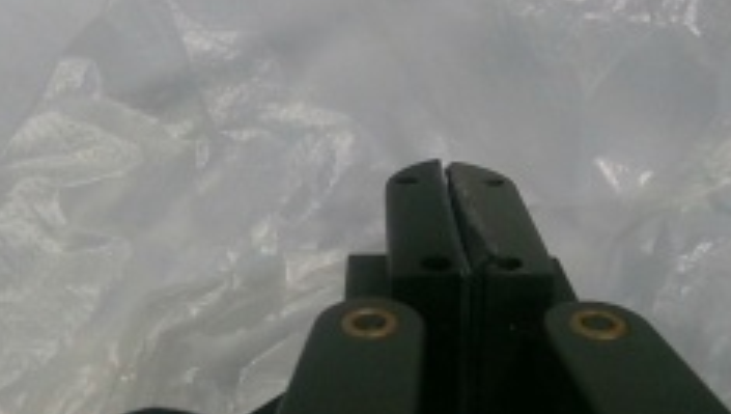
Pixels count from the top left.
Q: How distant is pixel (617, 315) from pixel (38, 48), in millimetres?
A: About 119 millimetres, straight-line.
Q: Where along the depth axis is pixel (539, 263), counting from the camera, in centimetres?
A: It's 8.3 centimetres away.
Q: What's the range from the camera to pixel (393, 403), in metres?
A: 0.064 metres, roughly.
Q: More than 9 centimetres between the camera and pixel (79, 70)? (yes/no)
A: Yes.
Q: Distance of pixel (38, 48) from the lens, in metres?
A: Roughly 0.137 metres from the viewpoint.
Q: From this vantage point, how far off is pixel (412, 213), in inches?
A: Approximately 3.9 inches.
